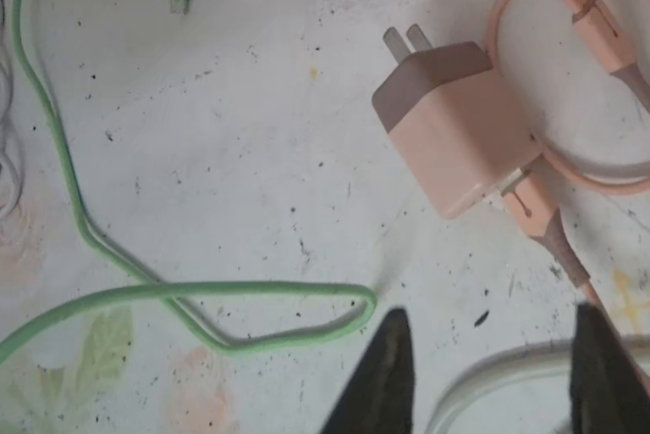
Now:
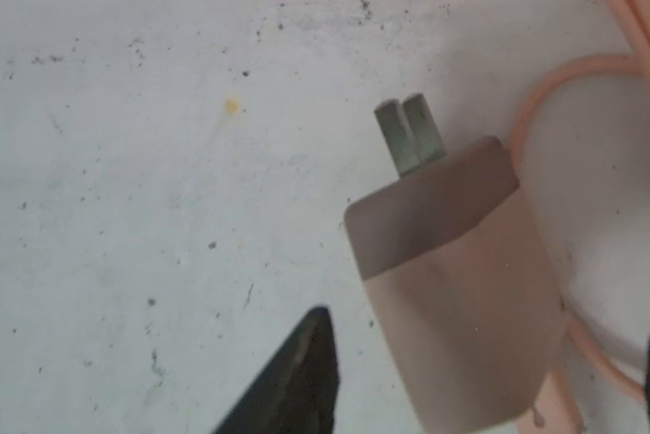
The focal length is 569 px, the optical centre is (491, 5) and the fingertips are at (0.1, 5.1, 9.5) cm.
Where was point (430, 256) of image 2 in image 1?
[419, 104]
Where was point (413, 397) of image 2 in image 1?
[429, 197]
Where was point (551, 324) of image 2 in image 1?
[521, 145]
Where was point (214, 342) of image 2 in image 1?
[334, 225]
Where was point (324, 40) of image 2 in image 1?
[360, 12]
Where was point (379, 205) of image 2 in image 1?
[389, 86]
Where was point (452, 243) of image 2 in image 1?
[430, 92]
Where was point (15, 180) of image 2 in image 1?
[201, 155]
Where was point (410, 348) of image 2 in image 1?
[420, 167]
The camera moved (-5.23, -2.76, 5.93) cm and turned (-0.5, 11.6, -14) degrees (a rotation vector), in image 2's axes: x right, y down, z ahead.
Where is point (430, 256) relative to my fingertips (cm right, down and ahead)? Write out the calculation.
Match in image 1: (419, 104)
Lens distortion: small
With the camera's turn undone = (419, 104) rotated by (0.5, -11.6, 14) degrees = (276, 68)
Parallax in y = 68 - 256 = -188 px
Pixels from centre = 68 - 5 = 63 px
Depth = (focal length * move down - pixels from centre * move ahead) / parallax = (569 * (-2.76) - 63 * 5.93) / (-188) = (-1570.44 - 373.59) / (-188) = -1944.03 / (-188) = 10.3 cm
Right of the camera: about -1.1 cm
Down from the camera: about 4.2 cm
From the fingertips = (right, down, depth) - fingertips = (-1.1, 4.2, 10.3) - (0.1, 5.1, 9.5) = (-1.2, -0.9, 0.8) cm
Between the fingers? maybe
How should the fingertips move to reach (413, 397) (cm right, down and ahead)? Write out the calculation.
Match in image 1: (429, 197)
Lens distortion: small
With the camera's turn undone = (429, 197) rotated by (0.5, -11.6, 14) degrees = (262, 165)
Parallax in y = 165 - 397 = -232 px
Pixels from centre = 165 - 5 = 160 px
Depth = (focal length * move down - pixels from centre * move ahead) / parallax = (569 * (-2.76) - 160 * 5.93) / (-232) = (-1570.44 - 948.8) / (-232) = -2519.24 / (-232) = 10.9 cm
Right of the camera: about -1.5 cm
Down from the camera: about 7.0 cm
From the fingertips = (right, down, depth) - fingertips = (-1.5, 7.0, 10.9) - (0.1, 5.1, 9.5) = (-1.6, 1.9, 1.4) cm
Between the fingers? no
